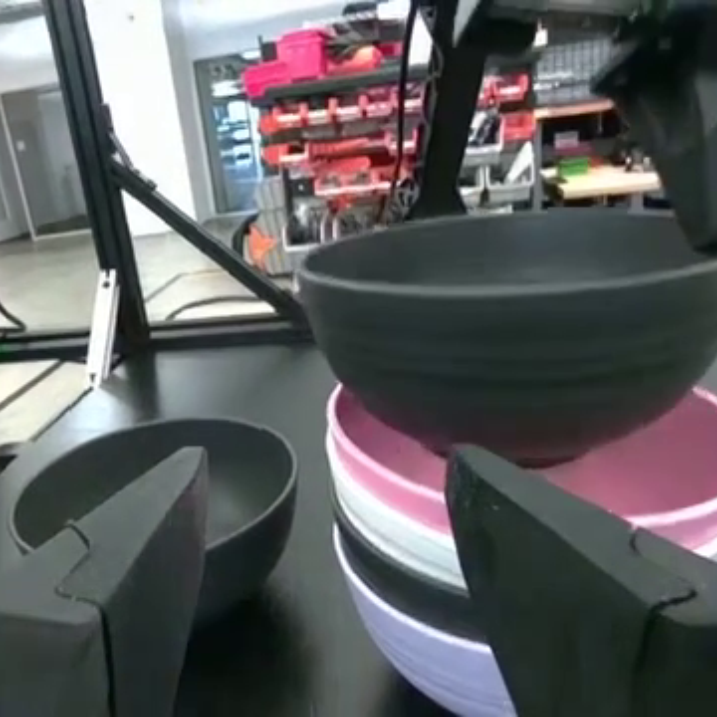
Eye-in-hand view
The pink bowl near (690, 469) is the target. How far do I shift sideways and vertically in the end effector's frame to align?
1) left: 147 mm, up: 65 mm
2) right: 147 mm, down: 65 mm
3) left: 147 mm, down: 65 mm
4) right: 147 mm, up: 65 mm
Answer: 2)
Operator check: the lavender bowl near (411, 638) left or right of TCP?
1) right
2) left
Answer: 1)
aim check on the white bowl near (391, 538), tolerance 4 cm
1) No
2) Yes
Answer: 1)
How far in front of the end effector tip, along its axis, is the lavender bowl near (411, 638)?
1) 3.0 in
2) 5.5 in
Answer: 1)
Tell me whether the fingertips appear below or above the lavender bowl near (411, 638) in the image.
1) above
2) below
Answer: 1)
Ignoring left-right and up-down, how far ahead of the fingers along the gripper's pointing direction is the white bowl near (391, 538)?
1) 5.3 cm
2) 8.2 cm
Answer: 2)
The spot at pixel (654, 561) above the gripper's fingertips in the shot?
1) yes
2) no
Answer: 2)
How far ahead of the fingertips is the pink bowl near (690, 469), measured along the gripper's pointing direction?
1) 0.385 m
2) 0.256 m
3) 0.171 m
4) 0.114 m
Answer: 4)
